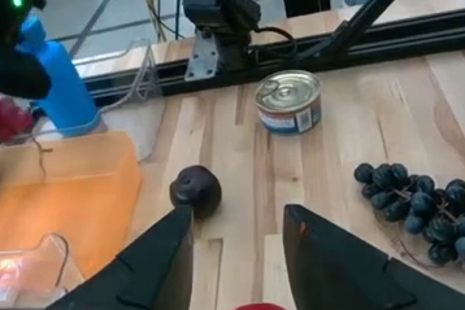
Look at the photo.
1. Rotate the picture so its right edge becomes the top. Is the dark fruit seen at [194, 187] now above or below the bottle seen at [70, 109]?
Above.
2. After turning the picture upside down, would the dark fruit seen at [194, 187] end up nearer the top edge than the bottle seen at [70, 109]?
Yes.
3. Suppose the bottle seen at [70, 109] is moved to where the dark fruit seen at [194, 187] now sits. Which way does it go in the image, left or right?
Right.
